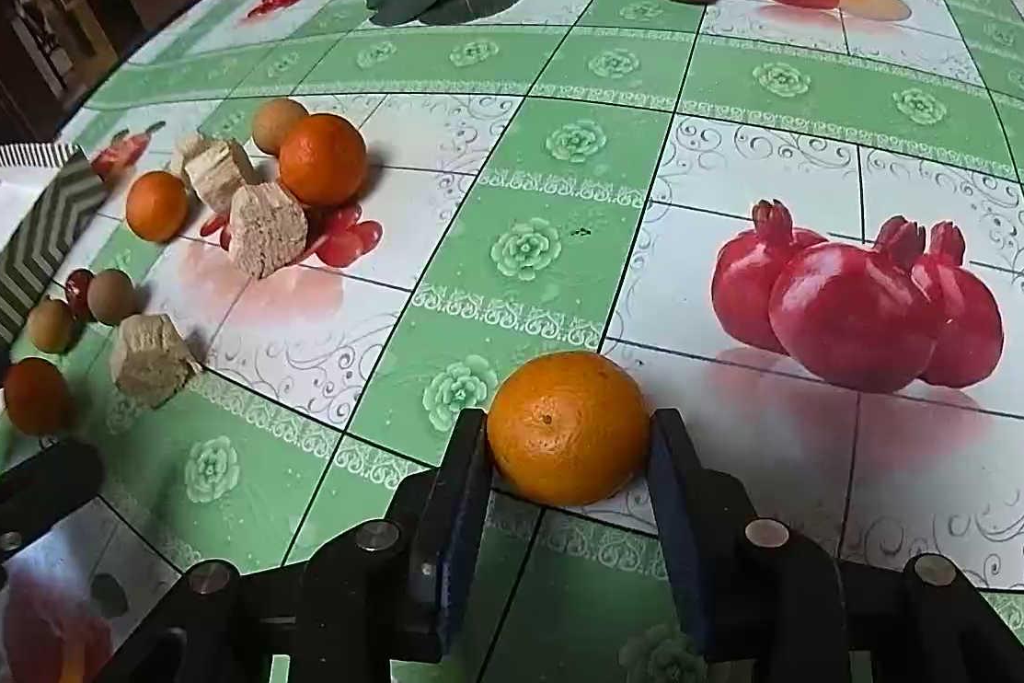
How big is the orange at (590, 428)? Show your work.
Actual size ≈ 3.2 cm
Edges: (487, 428), (649, 428)
Size in pixels = 649 − 487 = 162 px
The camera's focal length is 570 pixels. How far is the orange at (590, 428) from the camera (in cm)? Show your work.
Distance = focal length × actual size ÷ size in pixels = 570 × 3.2 ÷ 162 = 11.3 cm
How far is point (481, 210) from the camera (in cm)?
18.0
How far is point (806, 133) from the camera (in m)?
0.181
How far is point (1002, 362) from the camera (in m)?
0.120
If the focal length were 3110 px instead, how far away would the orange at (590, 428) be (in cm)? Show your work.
Distance = focal length × actual size ÷ size in pixels = 3110 × 3.2 ÷ 162 = 61.4 cm
